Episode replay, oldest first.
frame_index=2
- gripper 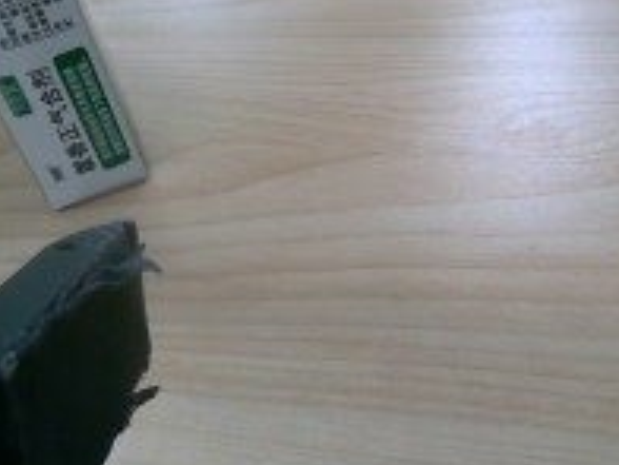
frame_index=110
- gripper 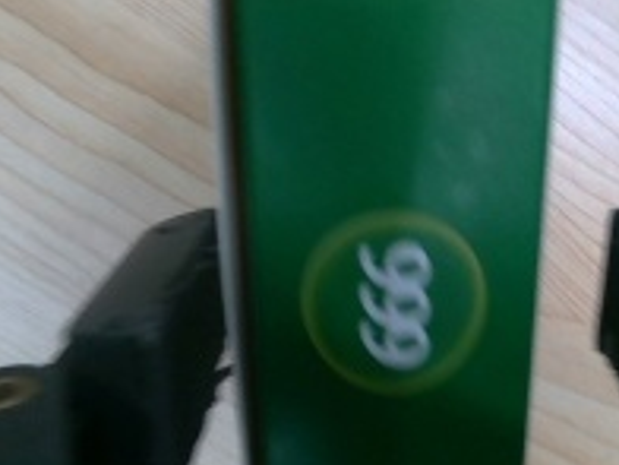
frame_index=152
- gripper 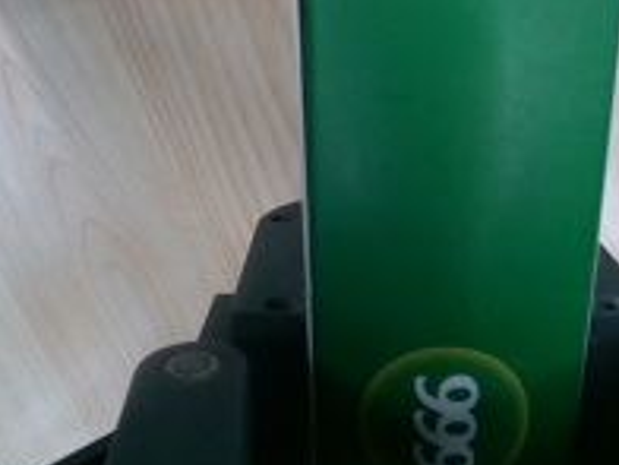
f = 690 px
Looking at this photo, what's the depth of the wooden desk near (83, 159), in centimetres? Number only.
30.5
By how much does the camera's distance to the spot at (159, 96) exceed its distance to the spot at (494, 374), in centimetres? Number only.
22.5
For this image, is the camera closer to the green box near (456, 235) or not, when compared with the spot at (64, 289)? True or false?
True
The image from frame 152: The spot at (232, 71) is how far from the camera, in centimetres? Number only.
29.5
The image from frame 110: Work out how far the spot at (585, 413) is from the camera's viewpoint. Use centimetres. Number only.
22.7
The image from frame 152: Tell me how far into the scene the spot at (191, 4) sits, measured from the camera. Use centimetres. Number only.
28.9
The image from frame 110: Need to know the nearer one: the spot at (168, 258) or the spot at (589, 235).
spot at (168, 258)
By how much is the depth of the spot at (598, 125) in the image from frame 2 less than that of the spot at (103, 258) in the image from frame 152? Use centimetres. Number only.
11.6
